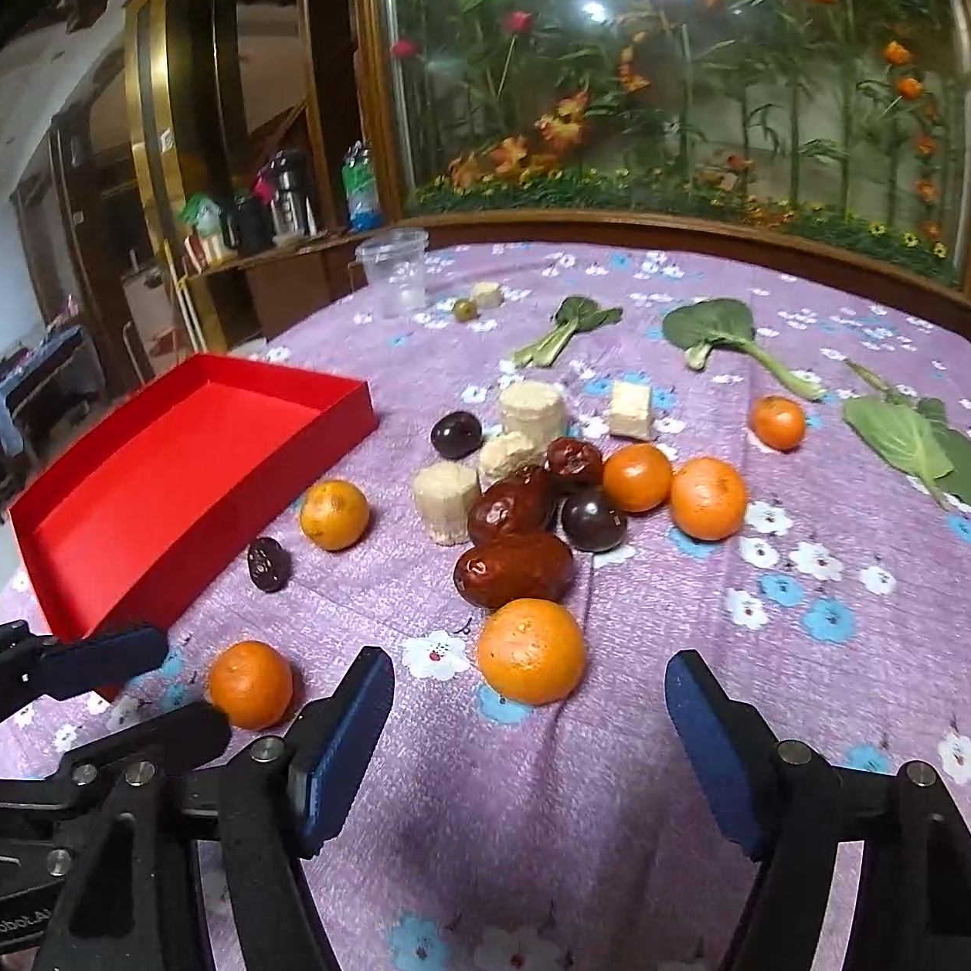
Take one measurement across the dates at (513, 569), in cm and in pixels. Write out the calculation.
True size ≈ 4.5 cm
Edge pixels: (452, 578), (574, 561)
Size in the image = √((574 - 452)² + (578 - 561)²) = 123 px
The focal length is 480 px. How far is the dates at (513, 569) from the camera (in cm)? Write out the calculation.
Distance from the camera = focal length × true size / size in the image = 480 × 4.5 / 123 = 17.6 cm
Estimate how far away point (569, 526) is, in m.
0.20
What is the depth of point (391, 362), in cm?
36.2
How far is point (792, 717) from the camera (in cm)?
14.2
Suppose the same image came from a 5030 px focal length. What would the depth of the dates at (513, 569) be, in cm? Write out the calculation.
Distance from the camera = focal length × true size / size in the image = 5030 × 4.5 / 123 = 184.0 cm
